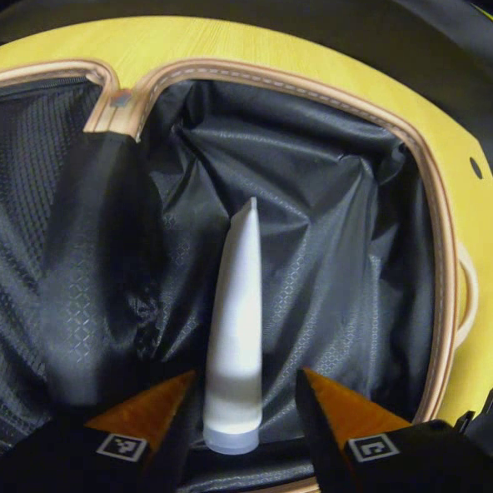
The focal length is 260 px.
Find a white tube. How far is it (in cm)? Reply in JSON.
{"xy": [232, 411], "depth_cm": 11.1}
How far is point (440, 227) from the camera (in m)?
0.153
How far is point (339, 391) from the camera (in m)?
0.109
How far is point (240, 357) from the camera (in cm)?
12.3
